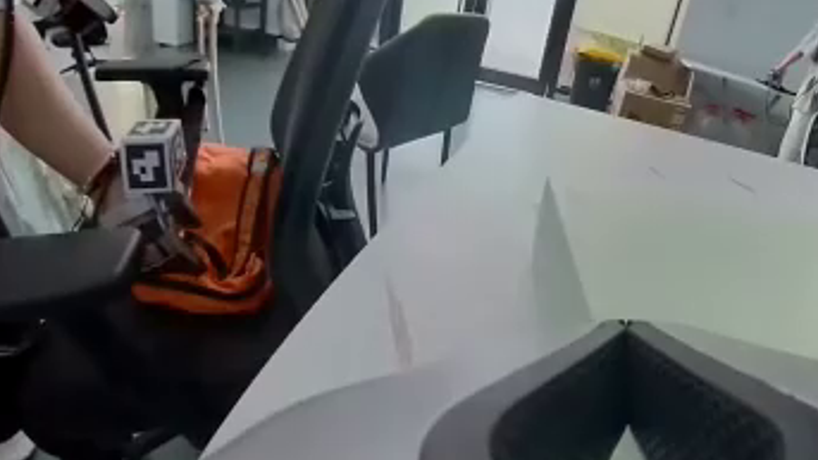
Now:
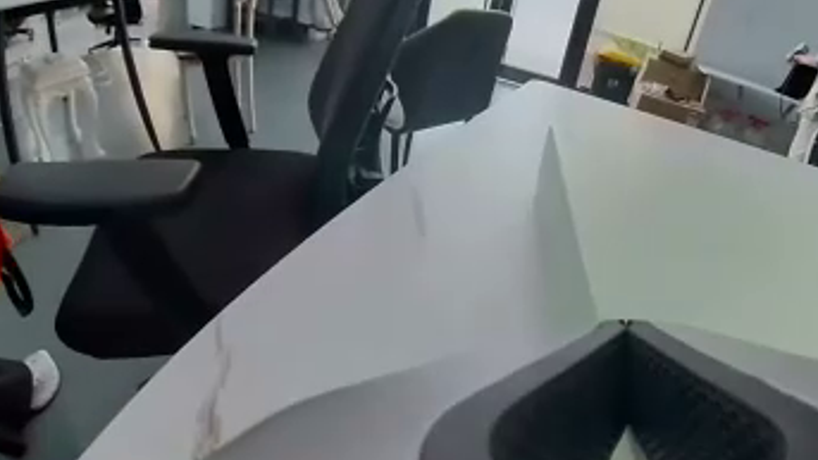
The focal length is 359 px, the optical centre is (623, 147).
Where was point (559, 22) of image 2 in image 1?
[536, 21]
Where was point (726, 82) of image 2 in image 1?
[709, 75]
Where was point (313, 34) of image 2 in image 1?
[282, 45]
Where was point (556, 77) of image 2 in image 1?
[536, 78]
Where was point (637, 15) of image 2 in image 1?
[617, 10]
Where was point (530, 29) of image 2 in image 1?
[507, 30]
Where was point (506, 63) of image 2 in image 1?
[484, 66]
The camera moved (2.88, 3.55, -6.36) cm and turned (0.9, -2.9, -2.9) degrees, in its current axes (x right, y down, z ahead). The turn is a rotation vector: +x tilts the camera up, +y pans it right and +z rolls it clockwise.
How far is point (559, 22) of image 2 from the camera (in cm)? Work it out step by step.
Same point in image 1: (536, 21)
Lens distortion: small
Corrected for the turn = (536, 21) rotated by (-0.9, 2.9, 2.9) degrees = (562, 25)
Shift in x = 562 − 559 = 3 px, too small to triangulate
Depth ≈ 318.4 cm
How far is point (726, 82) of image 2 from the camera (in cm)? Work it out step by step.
Same point in image 1: (709, 75)
Lens distortion: small
Corrected for the turn = (709, 75) rotated by (-0.9, 2.9, 2.9) degrees = (732, 85)
Shift in x = 732 − 726 = 6 px, too small to triangulate
Depth ≈ 265.9 cm
